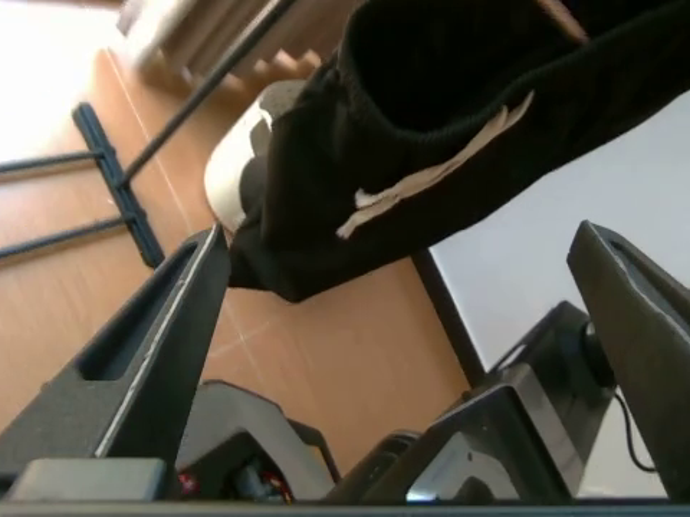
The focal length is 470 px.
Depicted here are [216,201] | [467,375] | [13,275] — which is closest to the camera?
[13,275]

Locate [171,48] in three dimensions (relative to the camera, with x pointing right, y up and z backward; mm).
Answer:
(-440, 536, -1199)

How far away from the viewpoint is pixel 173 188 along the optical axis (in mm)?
1199

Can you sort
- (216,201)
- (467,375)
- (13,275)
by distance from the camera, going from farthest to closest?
(467,375) > (216,201) > (13,275)

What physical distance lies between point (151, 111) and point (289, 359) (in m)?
0.76

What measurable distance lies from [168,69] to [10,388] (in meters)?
0.87

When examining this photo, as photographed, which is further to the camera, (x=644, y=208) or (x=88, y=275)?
(x=644, y=208)

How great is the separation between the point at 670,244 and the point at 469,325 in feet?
2.47

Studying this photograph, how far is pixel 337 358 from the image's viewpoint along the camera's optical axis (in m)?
1.43

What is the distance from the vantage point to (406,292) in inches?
68.96

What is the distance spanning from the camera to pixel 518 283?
5.496 ft

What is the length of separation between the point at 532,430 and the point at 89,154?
3.448 feet

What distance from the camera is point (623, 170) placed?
1.36 m

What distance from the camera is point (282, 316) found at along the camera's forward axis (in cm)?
133.7

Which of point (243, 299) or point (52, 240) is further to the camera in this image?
point (243, 299)

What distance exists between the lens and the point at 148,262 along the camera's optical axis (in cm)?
108.5

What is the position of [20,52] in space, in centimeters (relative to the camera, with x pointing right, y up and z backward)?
(-72.2, 46.0, -106.5)

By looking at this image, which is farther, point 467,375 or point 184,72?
point 467,375

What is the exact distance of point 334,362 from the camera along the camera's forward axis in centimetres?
141.9

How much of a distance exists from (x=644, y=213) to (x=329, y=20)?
1.14 m

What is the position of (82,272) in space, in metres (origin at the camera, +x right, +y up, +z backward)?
(-0.546, -0.028, -0.992)

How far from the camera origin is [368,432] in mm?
1411

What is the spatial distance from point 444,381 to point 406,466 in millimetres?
1373
